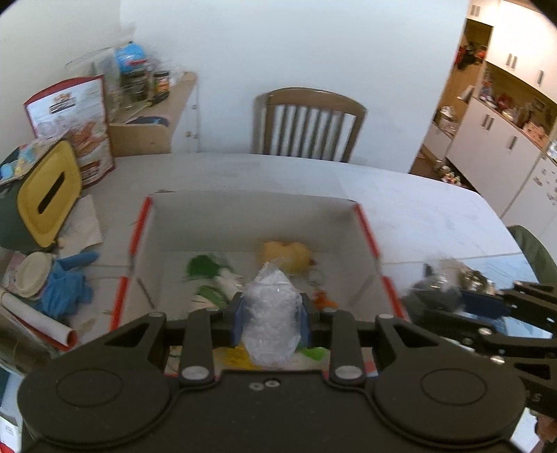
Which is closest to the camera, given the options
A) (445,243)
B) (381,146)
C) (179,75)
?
(445,243)

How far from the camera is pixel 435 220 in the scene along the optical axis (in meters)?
0.517

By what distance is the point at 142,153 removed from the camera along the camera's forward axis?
21.00 inches

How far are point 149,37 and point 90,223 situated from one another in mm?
887

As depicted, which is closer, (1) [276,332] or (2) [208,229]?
(1) [276,332]

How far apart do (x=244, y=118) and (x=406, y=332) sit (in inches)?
46.81

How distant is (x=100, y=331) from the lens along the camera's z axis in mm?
263

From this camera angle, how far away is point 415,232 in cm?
47.8

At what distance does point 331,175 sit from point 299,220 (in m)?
0.260

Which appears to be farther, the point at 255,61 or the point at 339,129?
the point at 339,129

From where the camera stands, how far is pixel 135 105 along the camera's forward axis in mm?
659

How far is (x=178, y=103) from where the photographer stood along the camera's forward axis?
0.700 metres

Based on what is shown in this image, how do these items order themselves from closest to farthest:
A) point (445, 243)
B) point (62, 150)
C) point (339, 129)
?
point (62, 150) < point (445, 243) < point (339, 129)

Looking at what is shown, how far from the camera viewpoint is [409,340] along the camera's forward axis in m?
0.078

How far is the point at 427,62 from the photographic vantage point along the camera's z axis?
2.972 feet

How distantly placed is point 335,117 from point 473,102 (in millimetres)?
1961

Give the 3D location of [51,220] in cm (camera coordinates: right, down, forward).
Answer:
(-36.2, -2.8, 30.7)

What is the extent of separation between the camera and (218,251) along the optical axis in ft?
1.229

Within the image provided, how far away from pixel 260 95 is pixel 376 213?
82.8 cm

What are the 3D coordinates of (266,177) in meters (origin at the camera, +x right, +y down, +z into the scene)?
(-0.015, -0.122, 0.520)

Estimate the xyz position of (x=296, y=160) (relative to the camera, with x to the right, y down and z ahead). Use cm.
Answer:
(5.2, -17.9, 58.0)

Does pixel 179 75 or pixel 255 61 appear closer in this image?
pixel 179 75

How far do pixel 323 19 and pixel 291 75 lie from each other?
0.303 meters
